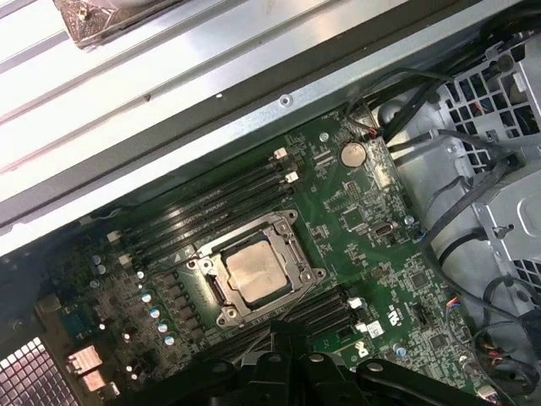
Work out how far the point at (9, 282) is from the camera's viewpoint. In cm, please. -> 21.2 centimeters
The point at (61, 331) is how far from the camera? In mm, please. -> 270 millimeters
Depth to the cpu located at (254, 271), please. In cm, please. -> 27.9 centimeters
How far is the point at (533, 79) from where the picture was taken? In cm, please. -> 20.0 centimeters
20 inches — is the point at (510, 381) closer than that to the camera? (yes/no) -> yes
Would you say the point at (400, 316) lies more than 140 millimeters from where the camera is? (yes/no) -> yes
